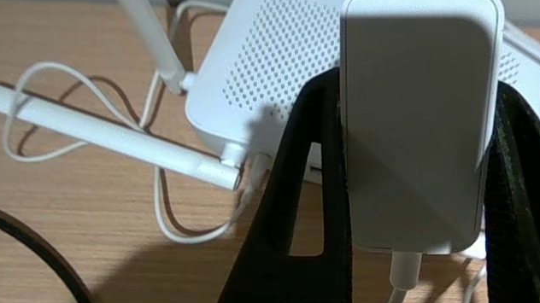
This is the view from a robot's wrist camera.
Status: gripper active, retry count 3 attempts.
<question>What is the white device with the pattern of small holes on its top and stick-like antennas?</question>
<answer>It looks like a Wi-Fi router.</answer>
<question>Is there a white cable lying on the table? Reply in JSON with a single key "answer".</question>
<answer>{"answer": "yes"}</answer>
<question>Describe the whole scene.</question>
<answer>A black gripper is positioned around a white, rounded rectangular block with a cable coming out of its end. Behind it, a white router with antennas and a looping white cable sit on a light wood-look surface. Part of a black cable curves through the lower left corner.</answer>
<question>What distance separates the router at (267, 56) from the camera?</question>
<answer>approx. 33.6 cm</answer>
<question>Which is nearer in depth, point (290, 22) or point (465, 199)?</question>
<answer>point (465, 199)</answer>
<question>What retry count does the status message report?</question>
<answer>3 attempts</answer>
